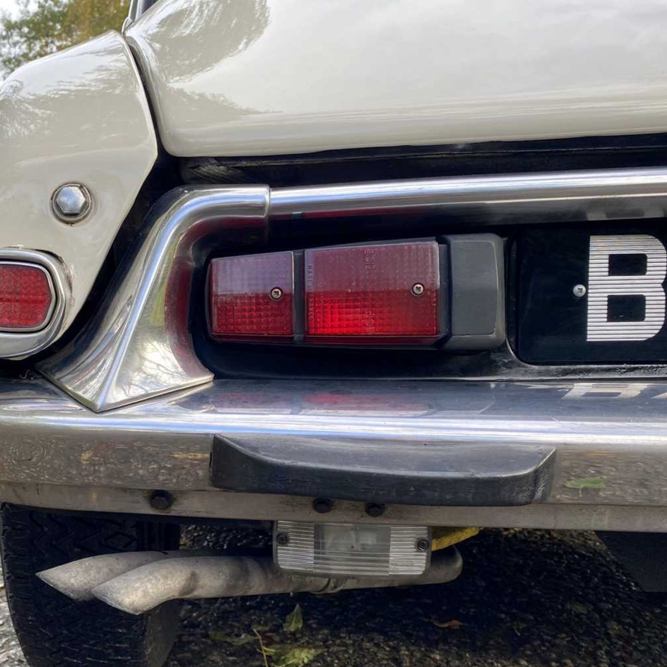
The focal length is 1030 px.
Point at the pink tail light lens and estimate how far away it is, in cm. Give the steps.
Pixel: (330, 295)
Edges: (208, 301), (441, 293)
Span in pixels = √((441 − 208)² + (301 − 293)²) = 233 px
Real span ≈ 18.2 cm
Depth = focal length × real span ÷ span in pixels = 1030 × 18.2 ÷ 233 = 80.5 cm
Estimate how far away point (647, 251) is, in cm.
79.2
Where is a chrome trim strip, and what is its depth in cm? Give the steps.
Pixel: (155, 305)
Edges: (88, 406), (231, 188)
Span in pixels = √((231 − 88)² + (406 − 188)²) = 261 px
Real span ≈ 19.9 cm
Depth = focal length × real span ÷ span in pixels = 1030 × 19.9 ÷ 261 = 78.5 cm
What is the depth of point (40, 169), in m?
0.801
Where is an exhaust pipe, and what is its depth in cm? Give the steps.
Pixel: (215, 577)
Edges: (46, 579), (461, 570)
Span in pixels = √((461 − 46)² + (579 − 570)²) = 415 px
Real span ≈ 32.3 cm
Depth = focal length × real span ÷ span in pixels = 1030 × 32.3 ÷ 415 = 80.2 cm
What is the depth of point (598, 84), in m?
0.753
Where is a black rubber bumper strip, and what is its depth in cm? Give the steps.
Pixel: (382, 471)
Edges: (210, 465), (549, 477)
Span in pixels = √((549 − 210)² + (477 − 465)²) = 339 px
Real span ≈ 23.1 cm
Depth = focal length × real span ÷ span in pixels = 1030 × 23.1 ÷ 339 = 70.2 cm
